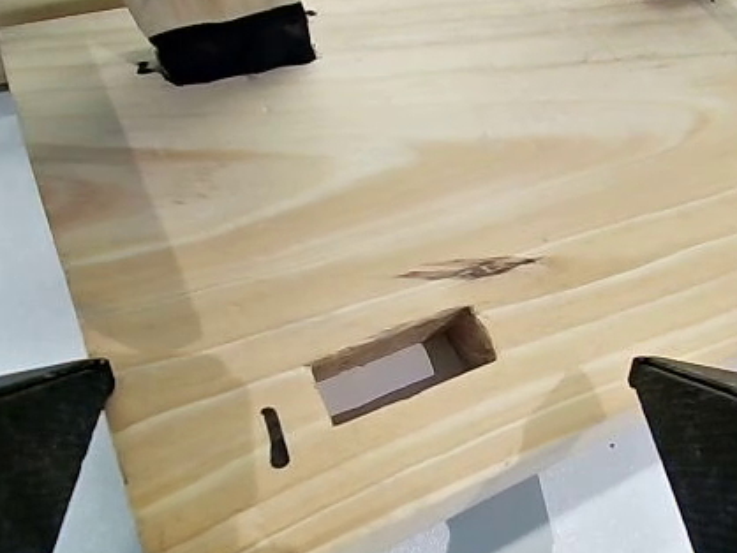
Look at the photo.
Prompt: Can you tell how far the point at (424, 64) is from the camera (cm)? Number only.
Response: 15.4

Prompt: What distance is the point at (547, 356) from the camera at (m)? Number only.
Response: 0.110

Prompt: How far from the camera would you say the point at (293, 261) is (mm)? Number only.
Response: 116

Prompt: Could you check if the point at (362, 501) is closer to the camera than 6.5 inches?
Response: yep

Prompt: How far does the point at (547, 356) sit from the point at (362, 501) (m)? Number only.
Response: 0.049

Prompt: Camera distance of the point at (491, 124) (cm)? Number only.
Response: 14.5

